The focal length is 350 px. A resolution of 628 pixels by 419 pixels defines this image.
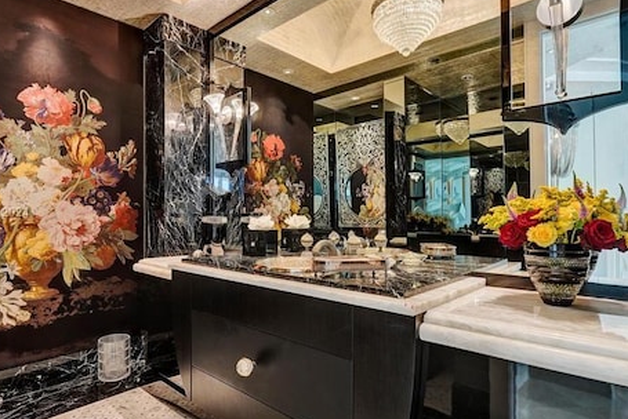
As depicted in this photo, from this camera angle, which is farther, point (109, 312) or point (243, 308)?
point (109, 312)

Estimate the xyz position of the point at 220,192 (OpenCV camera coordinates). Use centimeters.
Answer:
(-80, -14, 294)

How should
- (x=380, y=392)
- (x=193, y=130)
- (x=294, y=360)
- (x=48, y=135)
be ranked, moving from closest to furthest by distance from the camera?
(x=380, y=392), (x=294, y=360), (x=48, y=135), (x=193, y=130)

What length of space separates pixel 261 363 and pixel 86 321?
67.8 inches

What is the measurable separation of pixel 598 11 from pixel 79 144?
116 inches

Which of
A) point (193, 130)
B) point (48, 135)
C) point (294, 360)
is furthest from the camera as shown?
point (193, 130)

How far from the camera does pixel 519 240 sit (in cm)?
127

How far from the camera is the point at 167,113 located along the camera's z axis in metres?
2.70

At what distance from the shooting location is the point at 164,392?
240 cm

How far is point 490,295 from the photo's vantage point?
140 cm

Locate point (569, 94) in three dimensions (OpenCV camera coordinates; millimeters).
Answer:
(1011, -459, 1490)

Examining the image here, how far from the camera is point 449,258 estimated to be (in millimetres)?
1885

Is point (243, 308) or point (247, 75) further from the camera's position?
point (247, 75)

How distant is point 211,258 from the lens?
2.04 m

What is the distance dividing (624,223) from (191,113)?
2.72 m

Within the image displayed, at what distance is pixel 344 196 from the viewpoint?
242cm

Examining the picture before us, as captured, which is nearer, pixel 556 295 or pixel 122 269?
pixel 556 295

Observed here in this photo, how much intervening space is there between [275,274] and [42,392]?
6.64 ft

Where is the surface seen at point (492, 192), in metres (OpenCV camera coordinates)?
(0.86, -0.08, 1.78)

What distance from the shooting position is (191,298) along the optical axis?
1.92 meters

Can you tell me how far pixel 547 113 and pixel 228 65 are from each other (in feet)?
7.70

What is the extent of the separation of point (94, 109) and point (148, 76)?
525mm

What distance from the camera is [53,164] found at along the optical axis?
7.53 ft
